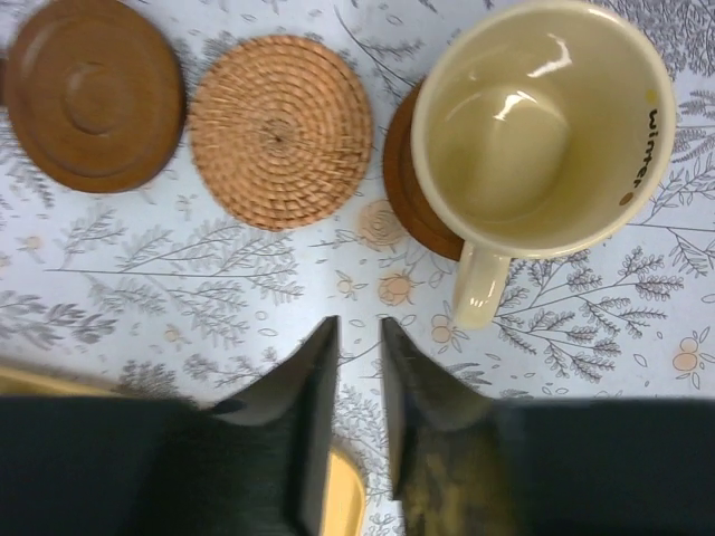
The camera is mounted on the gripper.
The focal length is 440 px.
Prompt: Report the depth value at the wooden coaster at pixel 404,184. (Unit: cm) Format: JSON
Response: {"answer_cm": 23.8}

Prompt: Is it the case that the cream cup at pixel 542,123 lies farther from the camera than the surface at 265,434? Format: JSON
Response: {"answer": true}

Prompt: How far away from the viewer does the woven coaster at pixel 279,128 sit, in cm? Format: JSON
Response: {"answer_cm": 24.5}

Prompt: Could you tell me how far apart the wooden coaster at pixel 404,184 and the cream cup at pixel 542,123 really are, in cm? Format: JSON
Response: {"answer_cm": 7.4}

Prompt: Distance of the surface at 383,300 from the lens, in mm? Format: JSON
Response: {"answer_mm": 260}

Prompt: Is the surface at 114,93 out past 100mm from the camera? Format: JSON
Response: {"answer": true}

